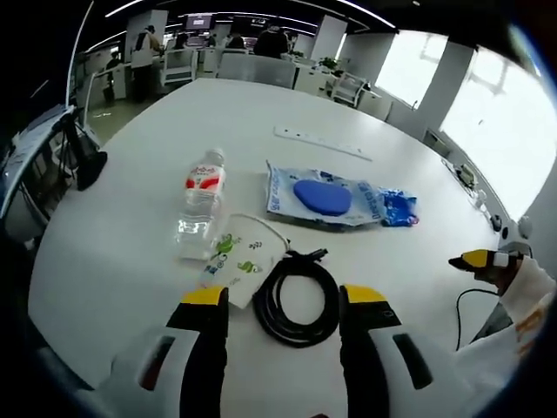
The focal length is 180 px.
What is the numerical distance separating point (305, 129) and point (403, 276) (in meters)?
0.46

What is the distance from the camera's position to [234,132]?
406 mm

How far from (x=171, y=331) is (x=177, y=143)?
386mm

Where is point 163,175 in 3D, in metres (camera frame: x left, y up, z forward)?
(0.212, 0.055, 0.268)

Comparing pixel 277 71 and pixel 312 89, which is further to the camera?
pixel 312 89

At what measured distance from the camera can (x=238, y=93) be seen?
0.63 meters

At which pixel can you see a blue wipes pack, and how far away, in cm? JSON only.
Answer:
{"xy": [324, 198], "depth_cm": 30.6}

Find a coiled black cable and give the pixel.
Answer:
(265,306)

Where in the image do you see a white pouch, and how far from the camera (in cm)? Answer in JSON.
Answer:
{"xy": [242, 254], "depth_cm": 15.8}

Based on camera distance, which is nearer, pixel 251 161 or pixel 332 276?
pixel 332 276

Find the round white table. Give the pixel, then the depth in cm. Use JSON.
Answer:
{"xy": [130, 252], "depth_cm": 17.2}

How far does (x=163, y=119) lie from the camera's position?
0.39 meters

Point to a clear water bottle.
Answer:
(202,200)

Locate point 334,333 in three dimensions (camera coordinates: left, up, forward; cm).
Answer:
(-6.1, -15.3, 17.6)

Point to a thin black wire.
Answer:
(459, 306)

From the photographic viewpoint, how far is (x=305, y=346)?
15.8cm

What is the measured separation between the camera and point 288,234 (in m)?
0.26

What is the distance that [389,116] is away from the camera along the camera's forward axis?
117.5 cm

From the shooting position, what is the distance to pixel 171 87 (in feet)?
6.39

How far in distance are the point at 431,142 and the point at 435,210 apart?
190.1 centimetres

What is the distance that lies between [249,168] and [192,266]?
0.664 ft

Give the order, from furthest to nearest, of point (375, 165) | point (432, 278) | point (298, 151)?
point (375, 165), point (298, 151), point (432, 278)

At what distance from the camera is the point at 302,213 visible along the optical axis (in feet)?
0.91
